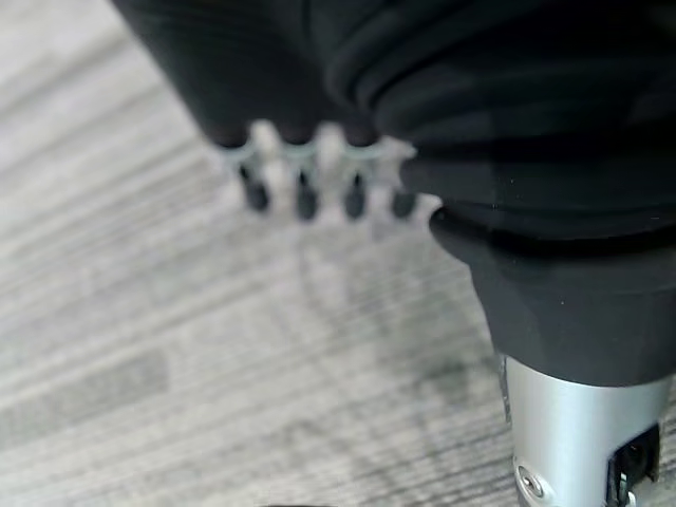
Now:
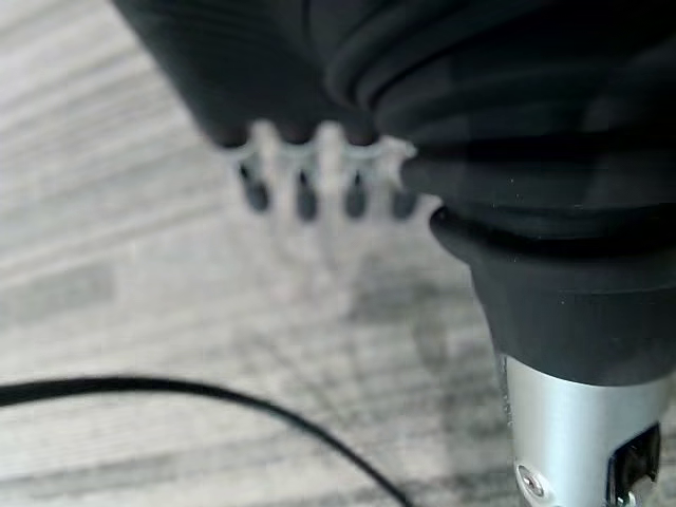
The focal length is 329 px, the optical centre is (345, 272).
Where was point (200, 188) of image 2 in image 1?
[245, 267]
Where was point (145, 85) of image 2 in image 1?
[187, 177]
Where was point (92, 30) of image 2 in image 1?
[136, 133]
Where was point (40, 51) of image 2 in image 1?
[88, 155]
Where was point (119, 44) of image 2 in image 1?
[162, 143]
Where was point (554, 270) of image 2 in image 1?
on the gripper
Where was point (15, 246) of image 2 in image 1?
[68, 342]
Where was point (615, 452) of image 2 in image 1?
on the gripper
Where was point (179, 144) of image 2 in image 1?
[222, 227]
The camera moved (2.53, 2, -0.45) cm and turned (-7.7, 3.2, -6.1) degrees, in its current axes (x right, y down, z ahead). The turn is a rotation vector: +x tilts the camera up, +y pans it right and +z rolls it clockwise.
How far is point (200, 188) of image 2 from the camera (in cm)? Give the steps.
Same point in image 1: (245, 267)
Lens distortion: small
Without the rotation = (245, 267) rotated by (7.7, -3.2, 6.1) degrees = (227, 210)
Parallax in x = 227 - 200 = 27 px
Pixels from centre = 227 - 345 = -118 px
Depth = (focal length * move right - pixels from centre * move ahead) / parallax = (329 * 2.53 - (-118) * (-0.45)) / 27 = (832.37 - 53.1) / 27 = 779.27 / 27 = 28.9 cm
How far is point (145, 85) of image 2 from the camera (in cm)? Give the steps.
Same point in image 1: (187, 177)
Lens distortion: small
Without the rotation = (187, 177) rotated by (7.7, -3.2, 6.1) degrees = (169, 104)
Parallax in x = 169 - 145 = 24 px
Pixels from centre = 169 - 345 = -176 px
Depth = (focal length * move right - pixels from centre * move ahead) / parallax = (329 * 2.53 - (-176) * (-0.45)) / 24 = (832.37 - 79.2) / 24 = 753.17 / 24 = 31.4 cm
